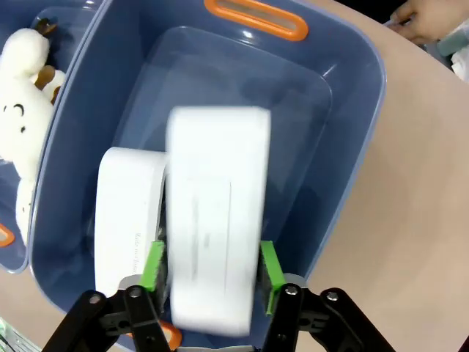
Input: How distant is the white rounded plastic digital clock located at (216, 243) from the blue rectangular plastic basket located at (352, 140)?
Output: 4.2 inches
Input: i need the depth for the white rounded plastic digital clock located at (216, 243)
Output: 6.1 inches
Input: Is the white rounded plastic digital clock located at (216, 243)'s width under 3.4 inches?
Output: Yes
